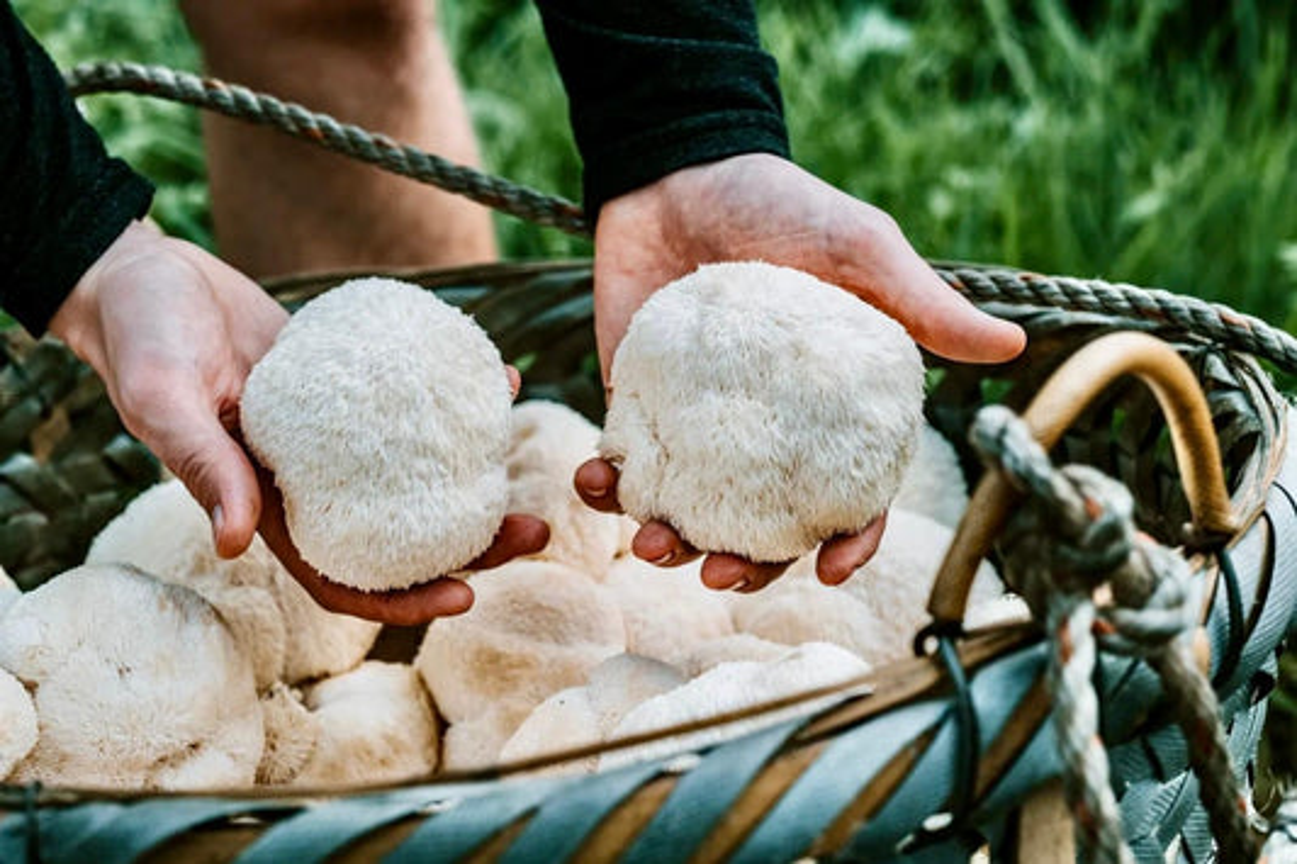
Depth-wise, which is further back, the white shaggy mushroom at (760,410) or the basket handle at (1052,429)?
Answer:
The white shaggy mushroom is further away.
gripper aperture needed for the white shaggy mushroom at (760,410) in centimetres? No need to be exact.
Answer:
Probably around 11 cm.
